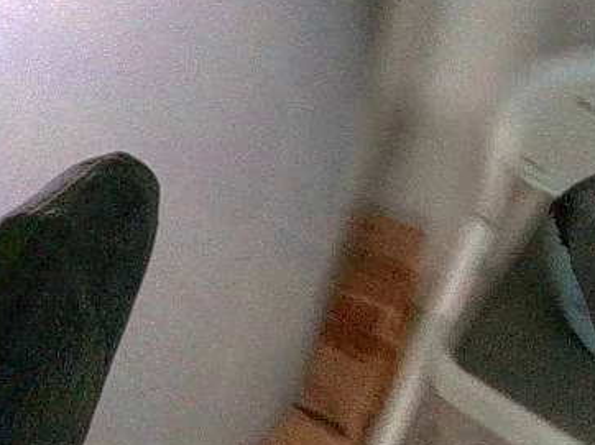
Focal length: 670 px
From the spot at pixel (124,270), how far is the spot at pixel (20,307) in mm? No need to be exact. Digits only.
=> 27
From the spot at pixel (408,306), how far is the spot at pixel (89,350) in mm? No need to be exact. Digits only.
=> 888
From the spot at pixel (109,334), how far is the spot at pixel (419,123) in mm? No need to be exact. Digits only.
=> 933
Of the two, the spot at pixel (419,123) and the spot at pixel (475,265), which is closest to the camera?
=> spot at pixel (475,265)
